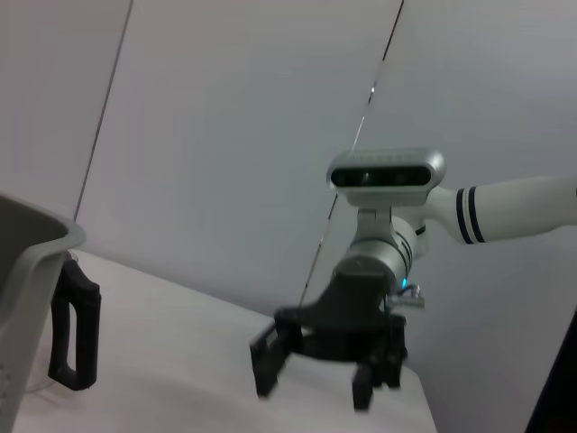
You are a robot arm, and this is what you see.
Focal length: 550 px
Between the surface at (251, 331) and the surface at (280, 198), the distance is 207 millimeters.
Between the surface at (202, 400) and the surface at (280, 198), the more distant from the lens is the surface at (280, 198).
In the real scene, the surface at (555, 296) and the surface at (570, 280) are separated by 30 millimeters, point to point.
